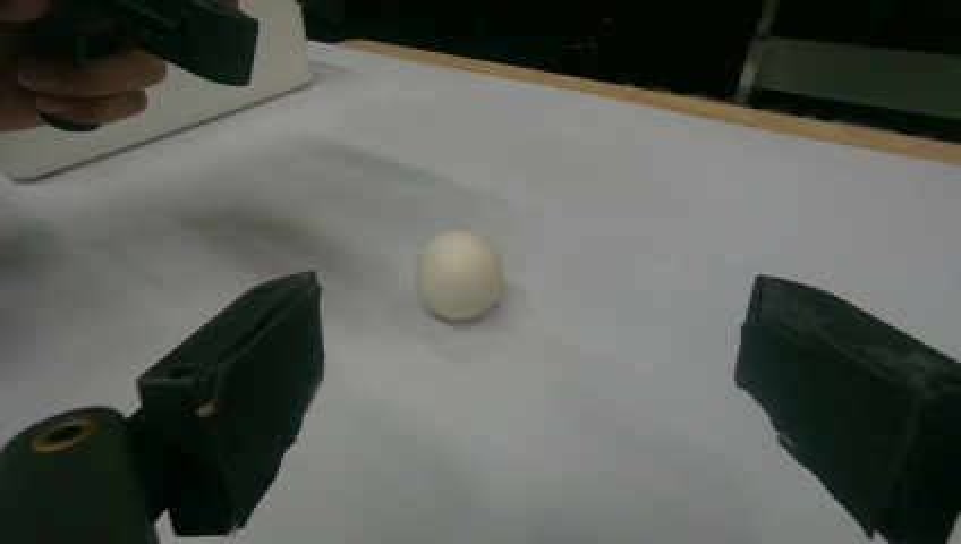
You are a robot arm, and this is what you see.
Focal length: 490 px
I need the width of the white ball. 1.5 in wide.
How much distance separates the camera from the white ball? About 8.1 in from the camera.
